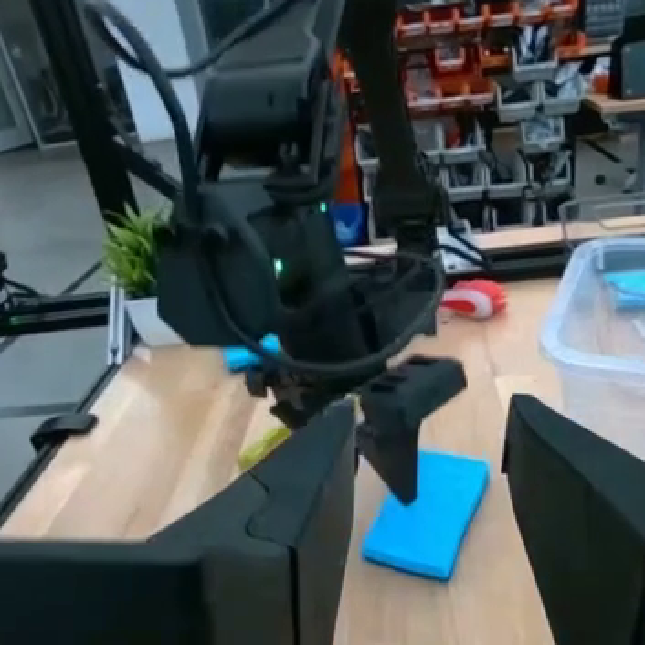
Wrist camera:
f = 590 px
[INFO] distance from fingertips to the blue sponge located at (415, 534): 31 centimeters.
